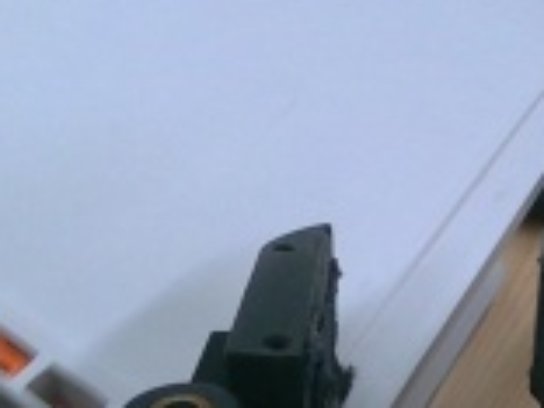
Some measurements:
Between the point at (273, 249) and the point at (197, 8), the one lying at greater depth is the point at (197, 8).
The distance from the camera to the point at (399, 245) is 5.0 inches.
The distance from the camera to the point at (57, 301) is 4.4 inches.
